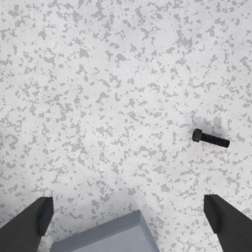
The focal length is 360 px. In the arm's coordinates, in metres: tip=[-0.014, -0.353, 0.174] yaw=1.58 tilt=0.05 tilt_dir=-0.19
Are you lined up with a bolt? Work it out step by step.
Bolt: at (209, 138)
Where the gripper would land: (128, 140)
Offset right in the image ≈ 0.056 m
Offset up in the image ≈ 0.003 m
Image right, in the arm's axes = (cos(yaw), sin(yaw)) = (cos(1.58), sin(1.58)) = (-0.009, 1.000)
Image up, in the arm's axes = (-sin(yaw), cos(yaw)) = (-1.000, -0.009)
Move = offset right × image right + offset up × image up = 0.056 × (-0.009, 1.000) + 0.003 × (-1.000, -0.009) = (-0.004, 0.056) m
Goal = tip + move = (-0.014, -0.353) + (-0.004, 0.056) = (-0.018, -0.297) m
Distance to move = √((-0.004)² + 0.056²) = 0.056 m
Lined up (within 0.02 m)? 0.056 ≥ 0.02, so no
